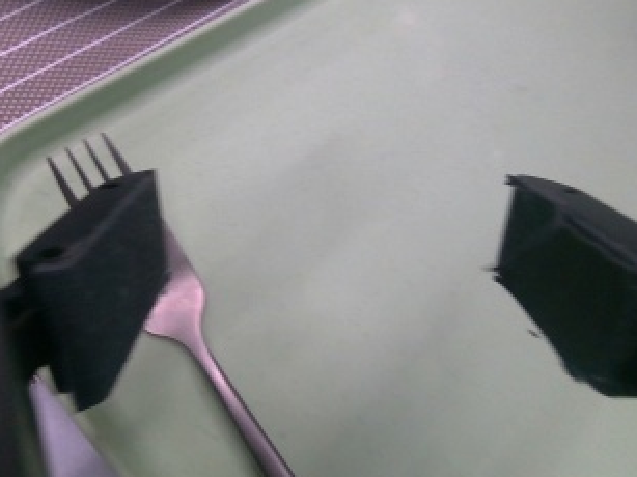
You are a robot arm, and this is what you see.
- depth to the surface at (189, 295): 14.2 centimetres
- the surface at (357, 409) range from camera: 14.4 centimetres
- the surface at (548, 75) depth value: 20.8 centimetres
- the surface at (247, 353) depth: 14.1 centimetres
- camera range to the surface at (187, 399): 13.3 centimetres
